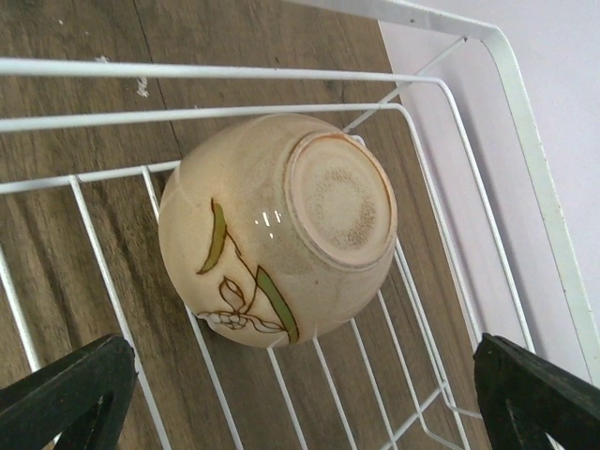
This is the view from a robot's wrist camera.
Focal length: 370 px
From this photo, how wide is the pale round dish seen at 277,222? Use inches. Maybe 4.2in.
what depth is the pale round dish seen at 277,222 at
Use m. It's roughly 0.132m from the lens.
